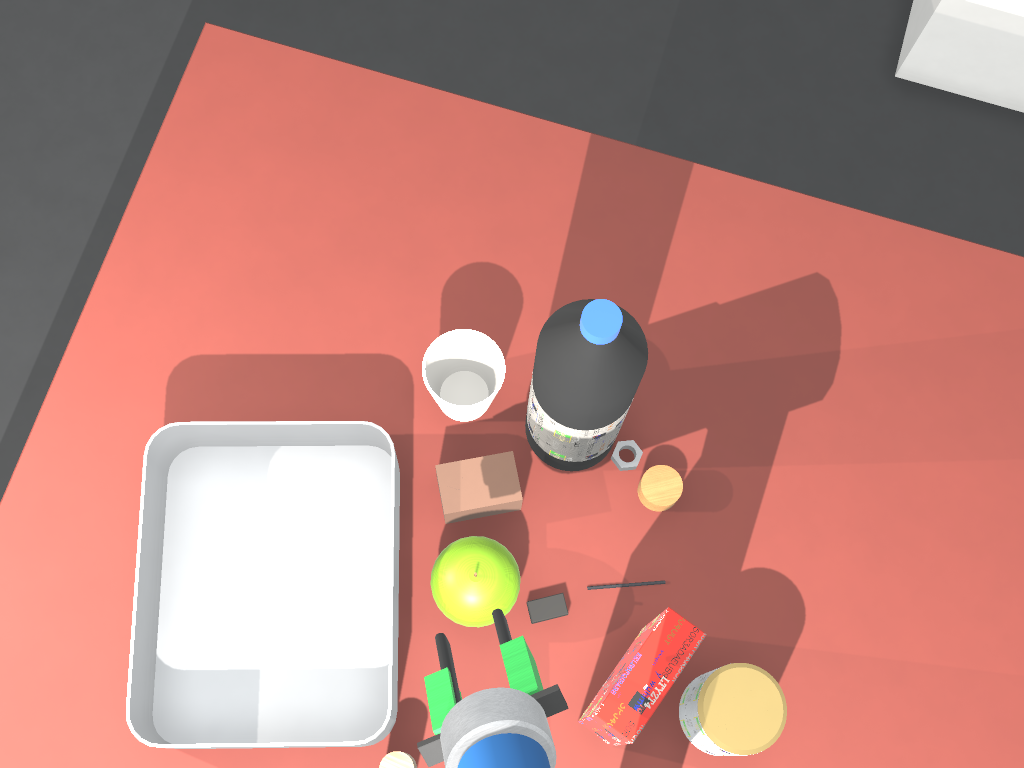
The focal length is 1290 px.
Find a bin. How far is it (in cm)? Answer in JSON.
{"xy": [266, 586], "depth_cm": 117.8}
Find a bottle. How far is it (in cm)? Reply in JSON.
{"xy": [583, 382], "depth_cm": 98.1}
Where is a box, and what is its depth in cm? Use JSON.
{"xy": [642, 678], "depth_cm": 100.4}
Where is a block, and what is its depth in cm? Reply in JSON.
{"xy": [547, 608], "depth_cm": 116.9}
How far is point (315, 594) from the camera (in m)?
1.177
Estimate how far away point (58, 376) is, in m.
1.232
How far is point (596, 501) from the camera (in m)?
1.213
